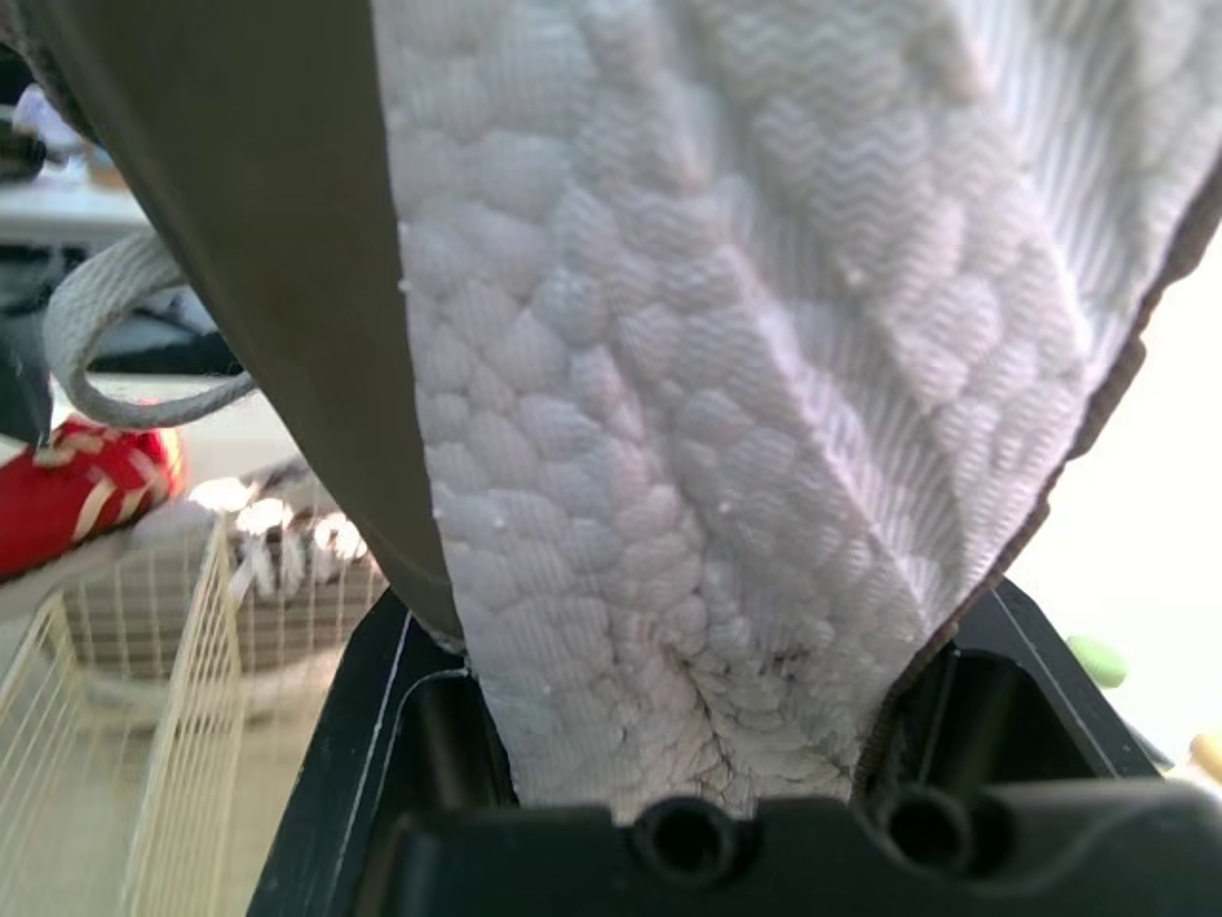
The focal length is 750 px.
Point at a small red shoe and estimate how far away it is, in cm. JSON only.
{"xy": [73, 488], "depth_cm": 45.6}
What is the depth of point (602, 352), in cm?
6.3
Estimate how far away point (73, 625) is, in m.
0.314
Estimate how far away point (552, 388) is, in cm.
6.3
